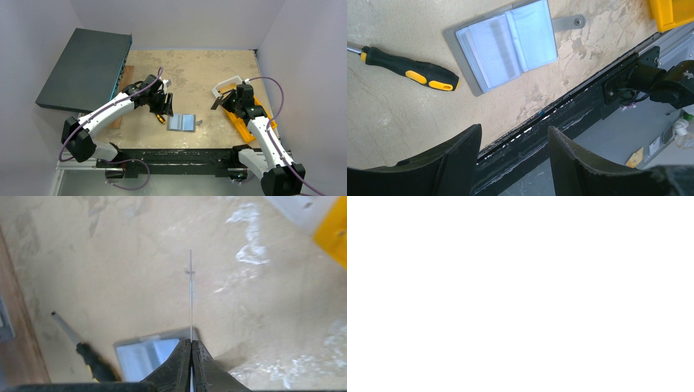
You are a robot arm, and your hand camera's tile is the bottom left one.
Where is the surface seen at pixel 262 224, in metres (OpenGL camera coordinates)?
(0.083, 0.064, -0.240)

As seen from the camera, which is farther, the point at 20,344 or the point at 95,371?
the point at 20,344

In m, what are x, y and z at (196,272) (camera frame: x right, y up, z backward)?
(0.026, 0.024, -0.296)

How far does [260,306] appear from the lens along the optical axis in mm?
256

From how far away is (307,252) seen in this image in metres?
0.220

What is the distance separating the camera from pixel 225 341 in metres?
0.289

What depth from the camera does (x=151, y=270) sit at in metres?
0.338

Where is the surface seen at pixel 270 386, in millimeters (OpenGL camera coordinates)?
(101, -97, -264)

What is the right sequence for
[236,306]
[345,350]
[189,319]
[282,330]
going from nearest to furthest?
[345,350] < [282,330] < [236,306] < [189,319]

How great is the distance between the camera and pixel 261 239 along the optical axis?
243 millimetres

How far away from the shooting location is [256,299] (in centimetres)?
25.7

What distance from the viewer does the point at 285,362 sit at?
0.249 meters

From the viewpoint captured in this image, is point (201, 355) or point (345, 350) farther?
point (345, 350)

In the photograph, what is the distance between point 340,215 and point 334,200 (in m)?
0.010

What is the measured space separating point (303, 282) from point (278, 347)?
6.8cm

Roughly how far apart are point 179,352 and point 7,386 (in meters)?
0.816

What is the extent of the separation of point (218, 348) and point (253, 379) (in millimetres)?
51

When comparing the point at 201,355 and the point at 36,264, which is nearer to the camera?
the point at 201,355

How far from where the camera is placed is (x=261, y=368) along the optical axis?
0.267 metres

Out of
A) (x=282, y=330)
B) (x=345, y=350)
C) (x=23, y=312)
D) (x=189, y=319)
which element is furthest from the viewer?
(x=23, y=312)

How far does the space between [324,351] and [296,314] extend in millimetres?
41

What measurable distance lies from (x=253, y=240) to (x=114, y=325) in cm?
24.8

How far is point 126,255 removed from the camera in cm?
36.0
